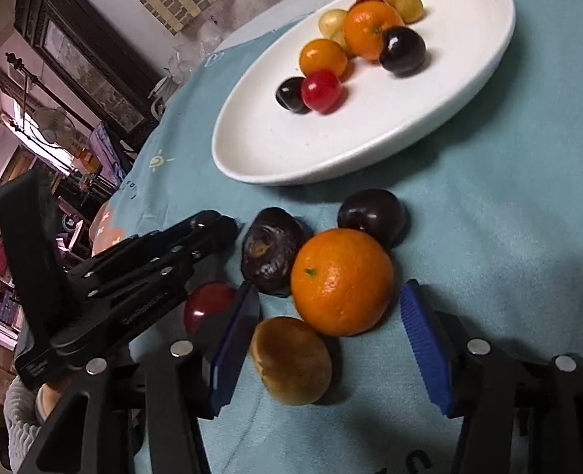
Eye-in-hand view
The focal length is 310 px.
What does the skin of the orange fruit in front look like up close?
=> Finely dimpled, like citrus peel.
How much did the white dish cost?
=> Can't tell from the photo.
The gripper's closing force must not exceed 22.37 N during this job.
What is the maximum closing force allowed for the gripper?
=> 22.37 N
How far is the white plate at pixel (x=258, y=140) from where the picture was taken? In centimetres, please.
=> 24.8 cm
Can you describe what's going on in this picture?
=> Several pieces of round fruit lie on a cloth-covered table near a white bowl holding more fruit, with black gripper parts in the foreground and a cluttered room behind.
